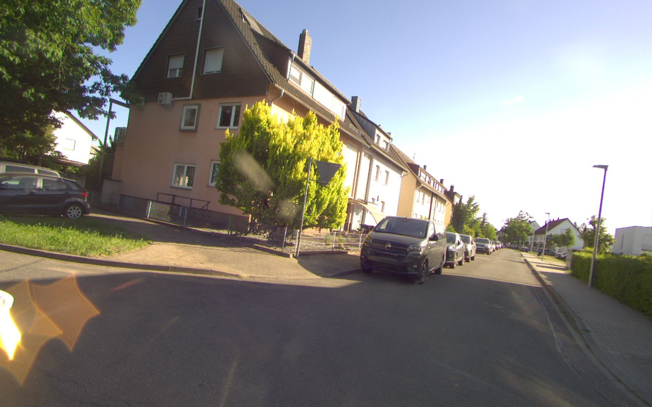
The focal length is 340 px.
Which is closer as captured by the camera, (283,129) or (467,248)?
(283,129)

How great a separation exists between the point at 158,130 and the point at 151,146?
1038 mm

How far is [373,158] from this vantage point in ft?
89.2

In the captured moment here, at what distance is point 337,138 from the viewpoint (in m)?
13.1

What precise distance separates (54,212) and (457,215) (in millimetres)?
43042

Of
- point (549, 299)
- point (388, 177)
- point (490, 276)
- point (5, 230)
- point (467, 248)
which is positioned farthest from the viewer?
point (388, 177)

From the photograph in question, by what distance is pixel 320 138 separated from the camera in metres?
11.8

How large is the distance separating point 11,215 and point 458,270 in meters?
16.5

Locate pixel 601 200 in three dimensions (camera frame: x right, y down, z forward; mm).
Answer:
(12549, -517, 15328)

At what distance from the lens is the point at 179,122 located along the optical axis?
18444 mm

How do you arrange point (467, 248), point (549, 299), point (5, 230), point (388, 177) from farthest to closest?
point (388, 177)
point (467, 248)
point (549, 299)
point (5, 230)

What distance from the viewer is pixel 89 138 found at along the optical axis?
157ft

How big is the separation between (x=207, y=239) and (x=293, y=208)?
11.3ft

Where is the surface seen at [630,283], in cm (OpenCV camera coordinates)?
(1007, 228, 1112)

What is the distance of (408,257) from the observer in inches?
360

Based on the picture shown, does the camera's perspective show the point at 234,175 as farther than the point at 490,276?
No

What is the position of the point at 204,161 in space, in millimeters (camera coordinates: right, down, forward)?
(-6352, -2536, 17336)

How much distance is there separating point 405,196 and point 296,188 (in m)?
31.4

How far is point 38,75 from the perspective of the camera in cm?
1389

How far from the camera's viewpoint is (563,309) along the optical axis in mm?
9327

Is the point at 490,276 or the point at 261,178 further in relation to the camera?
the point at 490,276

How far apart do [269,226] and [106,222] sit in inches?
235

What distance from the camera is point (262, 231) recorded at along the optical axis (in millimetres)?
11834
